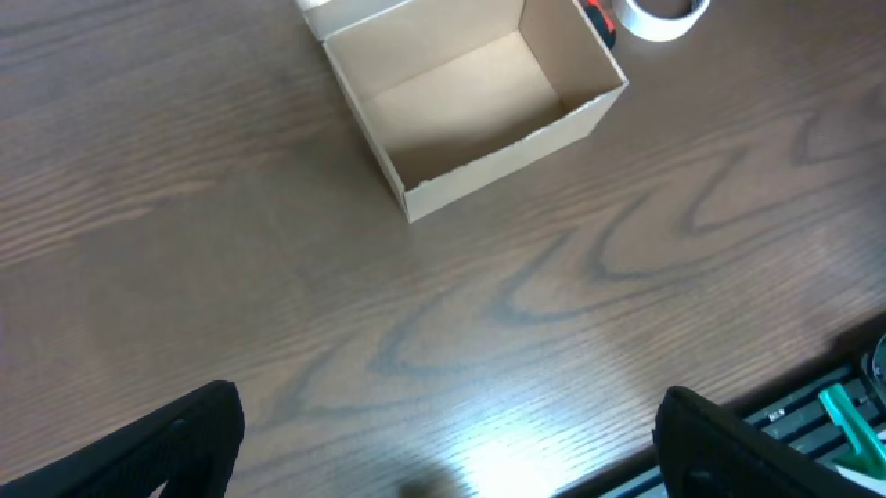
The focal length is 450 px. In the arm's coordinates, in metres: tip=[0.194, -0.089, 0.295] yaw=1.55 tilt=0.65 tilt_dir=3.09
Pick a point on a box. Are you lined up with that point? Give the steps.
Box: at (481, 80)
Going straight down, the gripper lands at: (434, 353)
Error right in the picture ≈ 0.041 m
Error up in the picture ≈ 0.261 m
Picture right, in the arm's axes = (cos(yaw), sin(yaw)) = (cos(1.55), sin(1.55)) = (0.021, 1.000)
Picture up, in the arm's axes = (-sin(yaw), cos(yaw)) = (-1.000, 0.021)
Move = error right · picture right + error up · picture up = 0.041 · (0.021, 1.000) + 0.261 · (-1.000, 0.021) = (-0.260, 0.046) m
Target = tip + move = (0.194, -0.089) + (-0.260, 0.046) = (-0.066, -0.043) m
Distance to move = √((-0.260)² + 0.046²) = 0.264 m
Lined up (within 0.02 m)? 0.264 ≥ 0.02, so no
